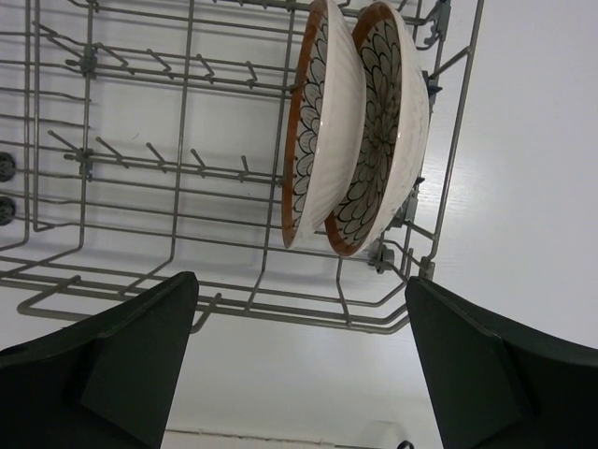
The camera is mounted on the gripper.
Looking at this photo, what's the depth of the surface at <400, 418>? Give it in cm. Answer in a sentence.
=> The depth is 49.2 cm.
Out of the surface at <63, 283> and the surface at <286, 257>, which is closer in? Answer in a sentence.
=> The closer one is the surface at <63, 283>.
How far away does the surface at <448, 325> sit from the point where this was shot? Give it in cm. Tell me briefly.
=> Maybe 10.5 cm.
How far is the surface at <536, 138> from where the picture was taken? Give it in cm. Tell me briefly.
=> Roughly 43.7 cm.
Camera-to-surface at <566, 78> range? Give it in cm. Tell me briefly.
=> 42.7 cm or so.
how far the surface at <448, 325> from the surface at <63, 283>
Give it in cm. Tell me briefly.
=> Best guess: 33.6 cm.
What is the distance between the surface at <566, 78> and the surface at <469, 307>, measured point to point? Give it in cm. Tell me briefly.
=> Estimated: 46.0 cm.
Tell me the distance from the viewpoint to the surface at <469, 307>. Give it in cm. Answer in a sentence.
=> It's roughly 10.5 cm from the lens.
